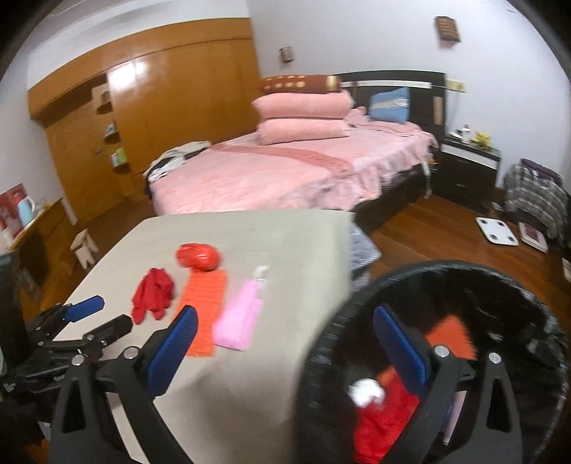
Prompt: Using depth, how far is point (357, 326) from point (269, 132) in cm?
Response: The distance from point (357, 326) to point (269, 132) is 133.7 cm.

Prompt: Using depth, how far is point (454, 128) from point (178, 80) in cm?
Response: The distance from point (454, 128) to point (178, 80) is 332.0 cm.

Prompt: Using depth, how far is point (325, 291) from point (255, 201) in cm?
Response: The distance from point (325, 291) to point (255, 201) is 47.5 cm.

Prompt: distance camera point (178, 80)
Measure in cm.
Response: In this image, the depth of point (178, 80) is roughly 213.8 cm.

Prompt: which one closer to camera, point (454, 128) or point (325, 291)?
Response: The nearer to the camera, of point (454, 128) and point (325, 291), is point (325, 291).

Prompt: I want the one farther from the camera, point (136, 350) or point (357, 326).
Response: Of the two, point (136, 350) and point (357, 326), the farther is point (357, 326).

